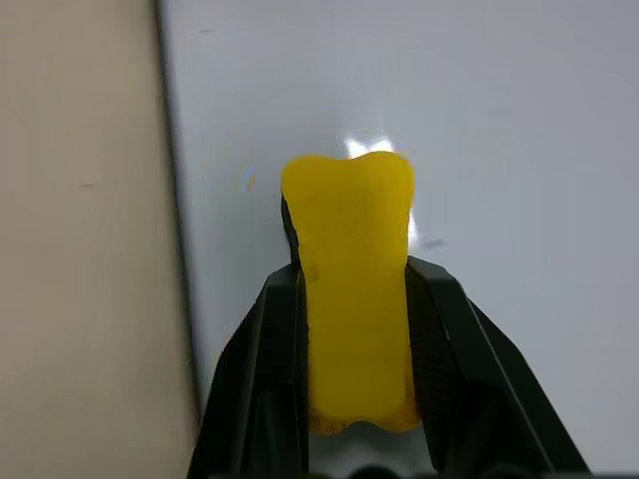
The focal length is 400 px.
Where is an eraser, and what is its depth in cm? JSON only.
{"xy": [349, 200], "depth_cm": 9.4}
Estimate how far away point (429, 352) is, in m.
0.07
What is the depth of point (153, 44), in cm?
12.6
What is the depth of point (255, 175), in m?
0.12
